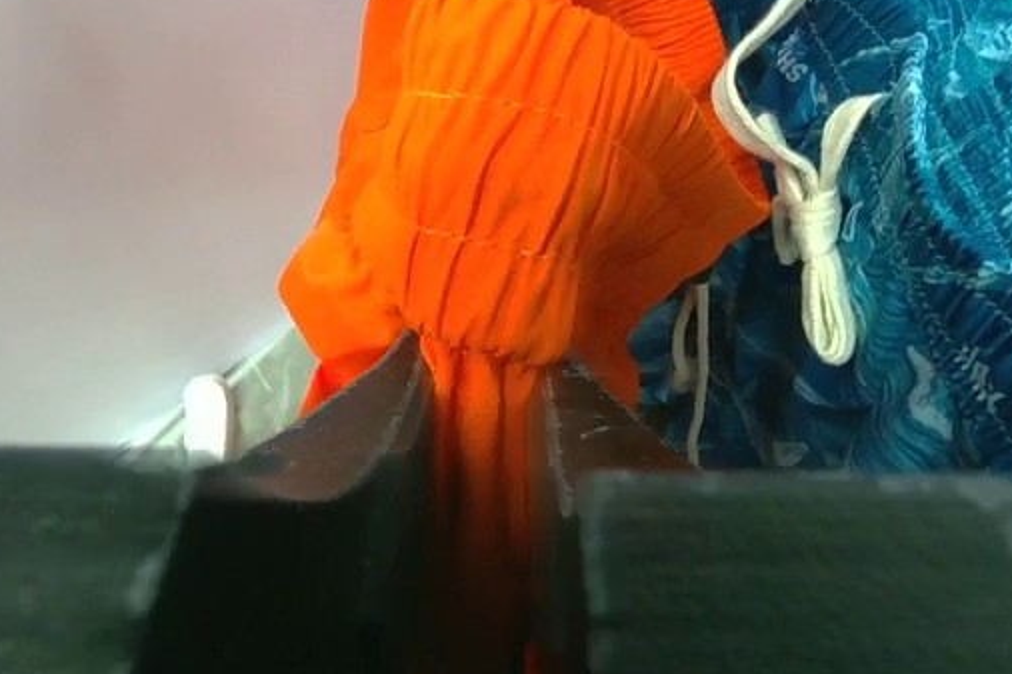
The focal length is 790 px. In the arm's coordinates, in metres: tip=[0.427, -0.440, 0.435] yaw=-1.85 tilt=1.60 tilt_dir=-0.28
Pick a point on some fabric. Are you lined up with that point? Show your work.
Fabric: pixel (1007, 265)
Spot straight below the gripper: (496, 324)
Gap right in the picture ≈ 0.094 m
Gap up in the picture ≈ 0.005 m
Picture right, in the arm's axes = (cos(yaw), sin(yaw)) = (cos(-1.85), sin(-1.85)) = (-0.276, -0.961)
Picture up, in the arm's axes = (-sin(yaw), cos(yaw)) = (0.961, -0.276)
Move = gap right × picture right + gap up × picture up = 0.094 × (-0.276, -0.961) + 0.005 × (0.961, -0.276) = (-0.021, -0.092) m
Target = tip + move = (0.427, -0.440) + (-0.021, -0.092) = (0.406, -0.532) m
Length of the move = √((-0.021)² + (-0.092)²) = 0.094 m
Lined up (within 0.02 m)? 0.094 ≥ 0.02, so no
